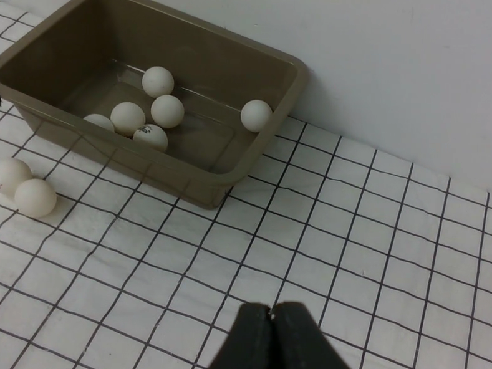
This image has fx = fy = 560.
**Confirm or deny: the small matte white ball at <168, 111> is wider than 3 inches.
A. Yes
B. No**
B

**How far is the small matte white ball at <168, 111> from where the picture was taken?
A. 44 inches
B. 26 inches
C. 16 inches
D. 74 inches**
B

